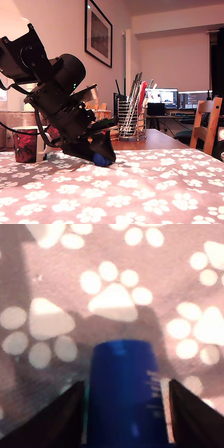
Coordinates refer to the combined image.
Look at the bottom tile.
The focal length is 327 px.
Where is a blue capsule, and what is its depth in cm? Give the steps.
Position in the image: (125, 403)
Edge pixels: (86, 405), (164, 410)
Apparent size = √((164 - 86)² + (410 - 405)²) = 78 px
Physical size ≈ 2.7 cm
Distance from the camera = focal length · physical size / apparent size = 327 · 2.7 / 78 = 11.3 cm
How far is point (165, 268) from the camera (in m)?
0.168
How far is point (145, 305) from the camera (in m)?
0.158
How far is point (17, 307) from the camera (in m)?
0.144
